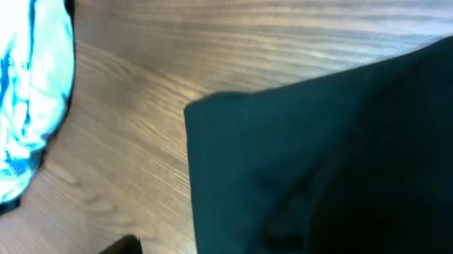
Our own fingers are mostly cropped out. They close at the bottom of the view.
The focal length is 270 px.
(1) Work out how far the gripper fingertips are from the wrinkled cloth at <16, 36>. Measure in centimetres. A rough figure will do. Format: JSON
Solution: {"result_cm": 37}
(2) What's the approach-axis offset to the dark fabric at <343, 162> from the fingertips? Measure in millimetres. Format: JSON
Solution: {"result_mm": 96}
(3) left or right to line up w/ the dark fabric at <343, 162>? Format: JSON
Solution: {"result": "right"}
